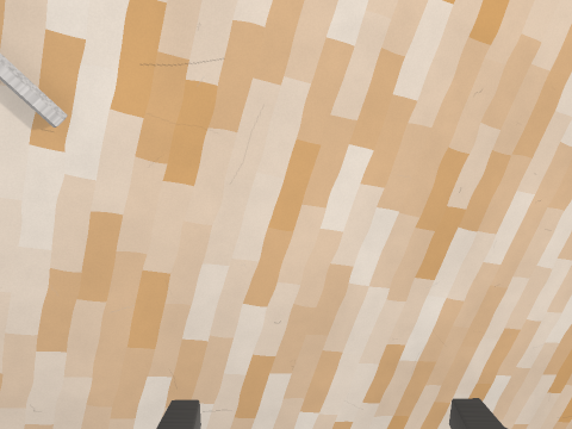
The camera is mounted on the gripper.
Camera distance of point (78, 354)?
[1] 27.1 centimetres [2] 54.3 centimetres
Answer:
1
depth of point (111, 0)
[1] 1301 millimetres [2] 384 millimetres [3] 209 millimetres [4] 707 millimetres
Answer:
3
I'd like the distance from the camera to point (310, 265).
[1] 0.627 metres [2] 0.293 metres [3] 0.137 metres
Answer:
2
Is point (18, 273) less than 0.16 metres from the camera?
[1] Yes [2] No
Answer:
2
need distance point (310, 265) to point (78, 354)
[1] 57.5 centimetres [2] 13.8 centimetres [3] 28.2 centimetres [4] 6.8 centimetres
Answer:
2
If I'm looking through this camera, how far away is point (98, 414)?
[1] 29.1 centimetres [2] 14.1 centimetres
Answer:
1
